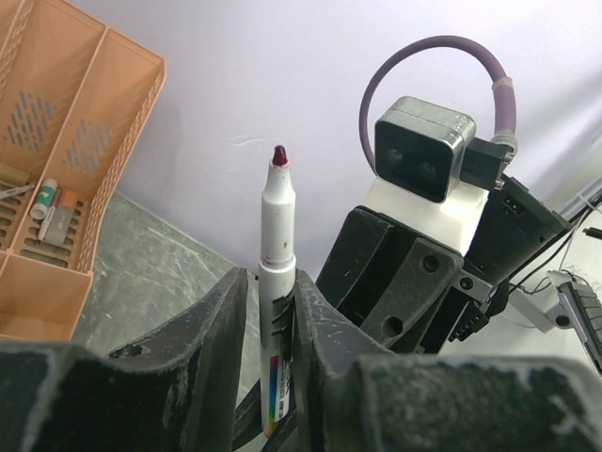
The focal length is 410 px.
- which one closer to camera, point <257, 217> or point <66, 220>? Format: JSON
- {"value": "point <66, 220>"}
- Estimate the true distance between point <409, 24> and point <66, 220>. I need it in metres. Round it. Format: JSON
- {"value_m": 0.61}
- Is point <67, 176> less than 1 meter out from the lens? Format: JSON
- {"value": true}
- For this photo, is point <409, 24> or point <119, 68> closer to the camera? Format: JSON
- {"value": "point <119, 68>"}
- depth from camera for point <97, 58>
I need it in metres. Round it. Format: JSON
- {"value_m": 0.53}
